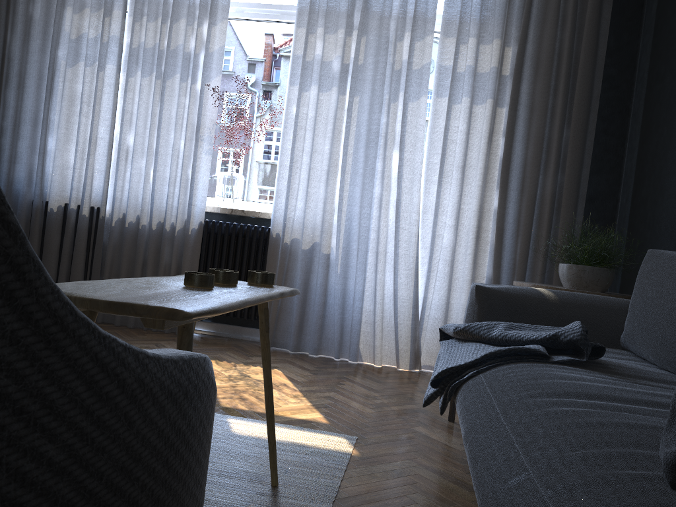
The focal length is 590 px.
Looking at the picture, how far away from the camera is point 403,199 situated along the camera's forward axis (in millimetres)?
3431

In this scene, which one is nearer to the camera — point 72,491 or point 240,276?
point 72,491

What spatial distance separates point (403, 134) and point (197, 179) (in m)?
1.30

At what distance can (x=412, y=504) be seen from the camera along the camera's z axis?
159 centimetres

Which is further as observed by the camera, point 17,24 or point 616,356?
point 17,24

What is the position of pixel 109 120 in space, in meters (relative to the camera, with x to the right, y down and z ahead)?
(-1.49, -0.92, 3.80)

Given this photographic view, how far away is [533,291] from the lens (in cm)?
231

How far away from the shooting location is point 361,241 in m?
3.47

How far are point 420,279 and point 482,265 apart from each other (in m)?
0.37

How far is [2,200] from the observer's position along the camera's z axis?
0.27 metres

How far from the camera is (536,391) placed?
4.26 ft

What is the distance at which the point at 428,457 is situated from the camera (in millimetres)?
1977

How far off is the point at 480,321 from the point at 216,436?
1.08 meters

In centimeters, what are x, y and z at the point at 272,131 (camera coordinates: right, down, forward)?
(-45, -90, 401)

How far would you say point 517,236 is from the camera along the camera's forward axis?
341 centimetres

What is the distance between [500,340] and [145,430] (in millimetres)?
1635

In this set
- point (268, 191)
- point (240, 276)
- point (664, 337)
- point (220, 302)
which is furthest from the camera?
point (268, 191)

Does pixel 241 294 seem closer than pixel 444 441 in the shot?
Yes

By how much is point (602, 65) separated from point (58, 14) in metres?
3.40

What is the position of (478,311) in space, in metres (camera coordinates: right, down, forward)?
(0.55, 0.19, 2.30)

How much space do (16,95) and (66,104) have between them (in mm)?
366

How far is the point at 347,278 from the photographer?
11.6ft

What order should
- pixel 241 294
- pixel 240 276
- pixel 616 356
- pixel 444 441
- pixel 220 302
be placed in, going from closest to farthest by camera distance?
pixel 220 302 → pixel 241 294 → pixel 616 356 → pixel 444 441 → pixel 240 276
